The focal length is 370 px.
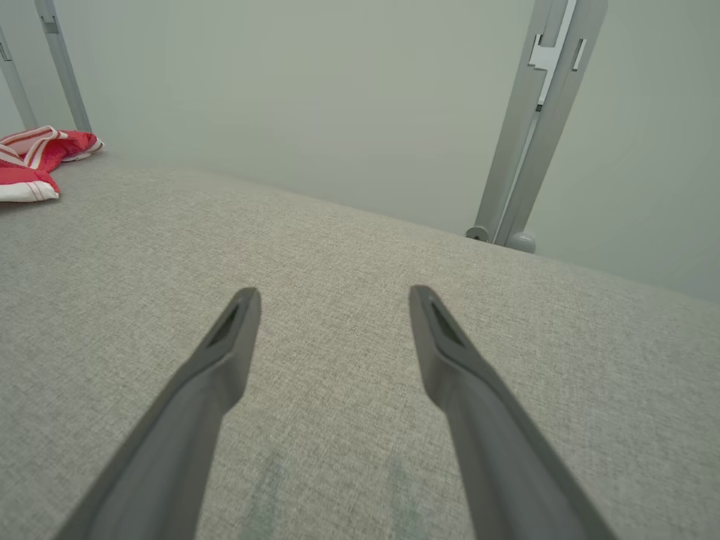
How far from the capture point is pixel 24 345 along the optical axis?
7.01 inches

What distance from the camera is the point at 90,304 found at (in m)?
0.206

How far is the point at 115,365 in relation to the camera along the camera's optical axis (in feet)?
0.571

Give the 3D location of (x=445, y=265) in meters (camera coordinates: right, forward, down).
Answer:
(0.062, 0.281, -0.004)

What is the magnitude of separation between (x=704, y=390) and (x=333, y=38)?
579mm

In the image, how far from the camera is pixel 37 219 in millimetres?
282

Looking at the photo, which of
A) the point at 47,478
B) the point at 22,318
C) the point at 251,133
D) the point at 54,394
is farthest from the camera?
the point at 251,133

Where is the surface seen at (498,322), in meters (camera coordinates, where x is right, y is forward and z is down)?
(0.082, 0.231, 0.032)

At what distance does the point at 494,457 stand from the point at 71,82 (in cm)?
114.4

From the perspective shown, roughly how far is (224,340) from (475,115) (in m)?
0.543

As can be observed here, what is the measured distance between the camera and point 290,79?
1.990 ft

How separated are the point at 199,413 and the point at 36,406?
0.151 meters

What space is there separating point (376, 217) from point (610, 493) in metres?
0.261

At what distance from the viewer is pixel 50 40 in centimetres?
75.3

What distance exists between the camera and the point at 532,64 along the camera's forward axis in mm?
481

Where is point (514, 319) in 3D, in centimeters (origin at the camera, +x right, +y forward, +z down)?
(9.4, 23.6, 3.0)

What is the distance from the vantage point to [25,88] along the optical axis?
2.425 ft

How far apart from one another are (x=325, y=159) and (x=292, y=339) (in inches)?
20.31

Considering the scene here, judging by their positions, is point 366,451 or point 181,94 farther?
point 181,94

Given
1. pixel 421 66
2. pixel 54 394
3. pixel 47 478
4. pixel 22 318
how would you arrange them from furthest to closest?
pixel 421 66, pixel 22 318, pixel 54 394, pixel 47 478

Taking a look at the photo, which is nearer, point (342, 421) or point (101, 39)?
point (342, 421)

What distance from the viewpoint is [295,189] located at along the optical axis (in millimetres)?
713

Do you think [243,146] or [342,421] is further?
[243,146]
